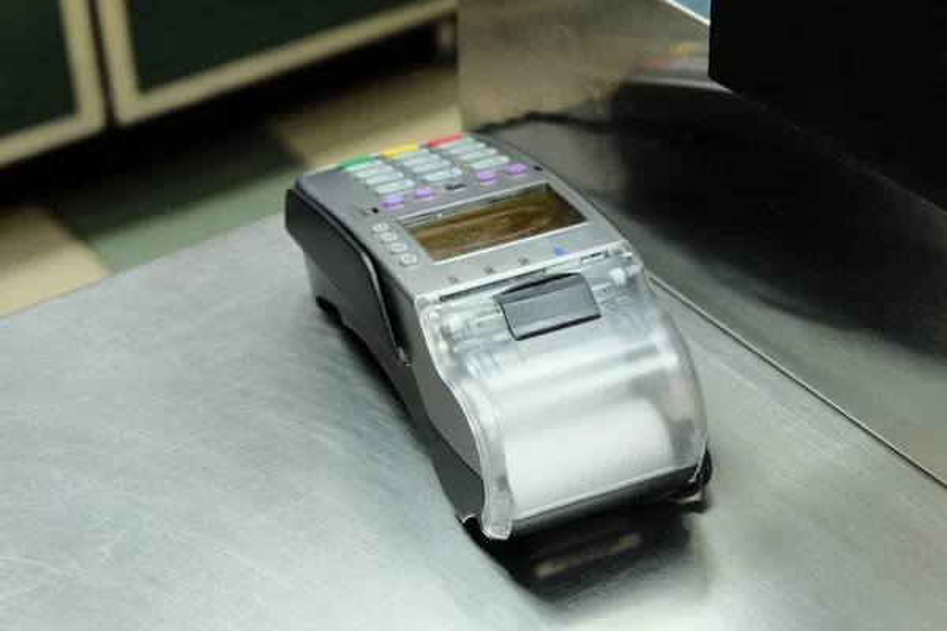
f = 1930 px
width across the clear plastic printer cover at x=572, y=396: 7.9 cm
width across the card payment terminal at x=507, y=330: 9.4 cm
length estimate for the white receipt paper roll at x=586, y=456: 5.4 cm
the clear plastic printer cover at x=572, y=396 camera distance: 63.6 cm
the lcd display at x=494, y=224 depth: 69.8 cm
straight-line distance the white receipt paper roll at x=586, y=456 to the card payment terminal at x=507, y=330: 5.3 cm
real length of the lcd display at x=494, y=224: 5.8 cm
